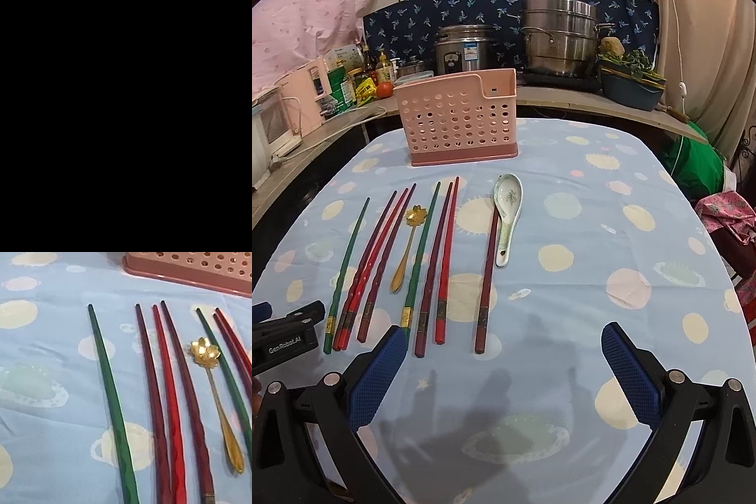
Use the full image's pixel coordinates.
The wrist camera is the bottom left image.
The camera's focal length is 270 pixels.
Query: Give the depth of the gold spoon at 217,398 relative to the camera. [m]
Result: Approx. 0.205 m.
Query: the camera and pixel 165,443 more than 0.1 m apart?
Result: Yes.
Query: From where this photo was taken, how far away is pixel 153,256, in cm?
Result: Approx. 31.0 cm.
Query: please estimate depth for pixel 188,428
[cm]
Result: Approx. 18.1 cm.
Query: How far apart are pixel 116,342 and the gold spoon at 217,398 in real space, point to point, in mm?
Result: Approx. 92 mm.
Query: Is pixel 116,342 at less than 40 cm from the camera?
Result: Yes.
